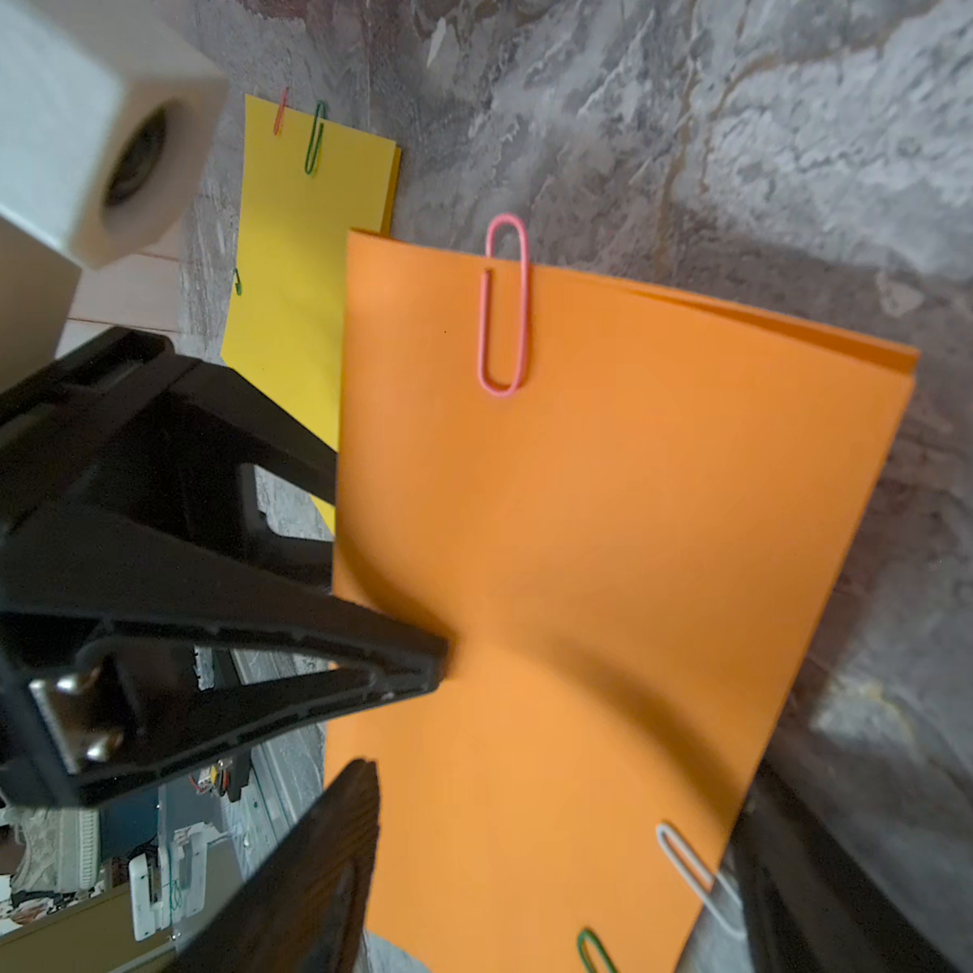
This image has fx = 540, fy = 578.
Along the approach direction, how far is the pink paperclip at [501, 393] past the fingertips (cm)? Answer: 4.0 cm
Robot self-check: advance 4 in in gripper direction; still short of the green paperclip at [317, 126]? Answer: Yes
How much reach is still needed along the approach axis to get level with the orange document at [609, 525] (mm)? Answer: 24 mm
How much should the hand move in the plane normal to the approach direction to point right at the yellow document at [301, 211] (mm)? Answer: Left by 121 mm, then up by 79 mm
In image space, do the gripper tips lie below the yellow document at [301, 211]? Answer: Yes
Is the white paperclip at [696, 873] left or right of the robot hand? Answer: Right
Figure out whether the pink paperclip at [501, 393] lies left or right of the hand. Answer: Left
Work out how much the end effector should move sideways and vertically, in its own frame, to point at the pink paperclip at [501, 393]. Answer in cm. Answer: Left by 1.2 cm, then up by 5.4 cm
